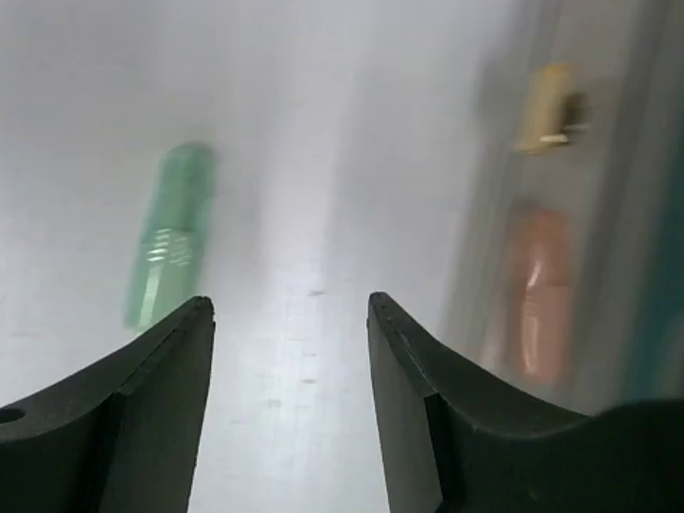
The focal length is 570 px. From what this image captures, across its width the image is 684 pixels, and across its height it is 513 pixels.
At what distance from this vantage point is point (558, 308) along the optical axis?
0.29m

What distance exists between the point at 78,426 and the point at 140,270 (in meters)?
0.19

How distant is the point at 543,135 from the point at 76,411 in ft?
0.69

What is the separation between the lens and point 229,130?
9.72 inches

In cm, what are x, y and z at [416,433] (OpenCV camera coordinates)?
(1.1, 2.6, 8.6)

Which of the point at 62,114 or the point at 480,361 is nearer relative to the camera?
the point at 62,114

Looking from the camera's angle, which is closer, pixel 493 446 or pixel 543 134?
pixel 493 446

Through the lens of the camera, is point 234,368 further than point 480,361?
No

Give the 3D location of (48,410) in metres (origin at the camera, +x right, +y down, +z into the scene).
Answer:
(-0.040, 0.021, 0.076)

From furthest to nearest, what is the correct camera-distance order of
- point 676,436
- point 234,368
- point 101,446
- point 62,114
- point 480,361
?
point 480,361 > point 234,368 > point 62,114 > point 101,446 > point 676,436

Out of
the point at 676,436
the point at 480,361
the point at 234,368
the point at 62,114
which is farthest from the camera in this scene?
the point at 480,361

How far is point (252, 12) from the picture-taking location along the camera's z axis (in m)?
0.24

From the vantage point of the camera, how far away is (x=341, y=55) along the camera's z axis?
25.2 centimetres

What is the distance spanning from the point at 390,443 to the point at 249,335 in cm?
15.4

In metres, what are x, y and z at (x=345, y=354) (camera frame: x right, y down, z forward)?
(0.001, 0.046, 0.273)

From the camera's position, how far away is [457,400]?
8.2cm

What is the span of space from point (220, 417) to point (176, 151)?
0.407 ft

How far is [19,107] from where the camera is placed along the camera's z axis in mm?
228

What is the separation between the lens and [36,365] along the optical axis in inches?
9.64

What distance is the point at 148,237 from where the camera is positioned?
247 mm

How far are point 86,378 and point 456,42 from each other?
0.23 metres

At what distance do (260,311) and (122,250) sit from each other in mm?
67

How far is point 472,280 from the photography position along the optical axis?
0.922ft
